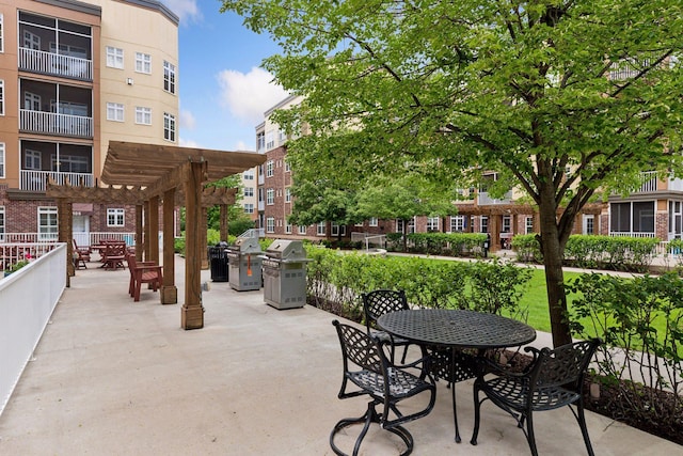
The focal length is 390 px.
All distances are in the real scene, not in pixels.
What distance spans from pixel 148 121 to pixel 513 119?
81.9ft

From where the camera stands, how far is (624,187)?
5.48 metres

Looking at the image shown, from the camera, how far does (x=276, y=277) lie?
846cm

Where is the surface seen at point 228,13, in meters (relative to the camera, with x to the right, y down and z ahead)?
(-1.49, -2.84, 5.19)

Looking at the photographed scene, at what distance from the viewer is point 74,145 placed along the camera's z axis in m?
22.4

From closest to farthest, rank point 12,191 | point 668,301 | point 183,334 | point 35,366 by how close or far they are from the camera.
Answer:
point 668,301
point 35,366
point 183,334
point 12,191

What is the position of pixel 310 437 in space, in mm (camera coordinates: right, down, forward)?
(-264, 1756, 3295)

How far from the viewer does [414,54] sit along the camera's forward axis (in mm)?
4703

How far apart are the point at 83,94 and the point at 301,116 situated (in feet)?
74.9

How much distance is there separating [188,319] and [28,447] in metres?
3.63

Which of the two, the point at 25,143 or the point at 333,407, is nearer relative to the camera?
the point at 333,407

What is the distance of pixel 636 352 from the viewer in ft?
18.8

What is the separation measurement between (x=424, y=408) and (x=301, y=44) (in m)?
4.49

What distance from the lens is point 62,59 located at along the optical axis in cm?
2125

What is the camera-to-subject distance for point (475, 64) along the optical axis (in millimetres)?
3408

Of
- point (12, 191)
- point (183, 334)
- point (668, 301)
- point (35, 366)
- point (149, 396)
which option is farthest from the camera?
point (12, 191)

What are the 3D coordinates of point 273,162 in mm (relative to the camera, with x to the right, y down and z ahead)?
(-7342, -7053, 42531)

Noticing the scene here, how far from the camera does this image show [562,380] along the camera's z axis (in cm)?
298

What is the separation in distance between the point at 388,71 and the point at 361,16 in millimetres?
715

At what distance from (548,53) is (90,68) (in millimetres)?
25389

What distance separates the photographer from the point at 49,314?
7320mm

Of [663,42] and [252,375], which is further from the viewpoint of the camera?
[252,375]
